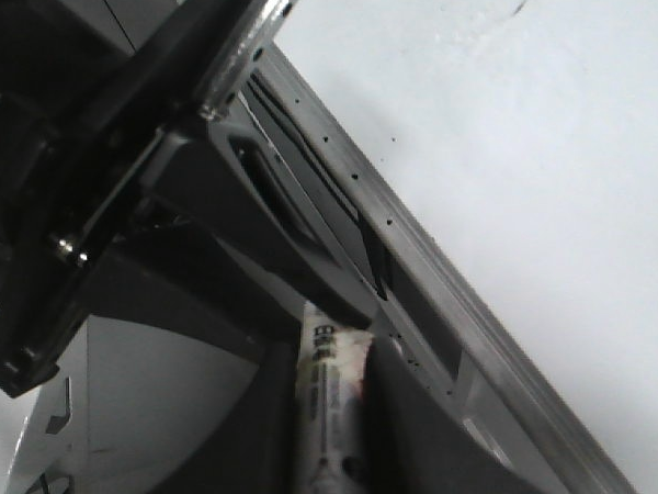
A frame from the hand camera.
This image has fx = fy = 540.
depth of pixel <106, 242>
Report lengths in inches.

~5.9 inches

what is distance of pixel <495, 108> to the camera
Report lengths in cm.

~21.9 centimeters

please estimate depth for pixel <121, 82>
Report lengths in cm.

~13.8 centimeters

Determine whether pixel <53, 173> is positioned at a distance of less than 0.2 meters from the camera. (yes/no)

yes

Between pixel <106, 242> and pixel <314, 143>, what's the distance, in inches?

~6.3 inches

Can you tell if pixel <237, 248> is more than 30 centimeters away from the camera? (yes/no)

no

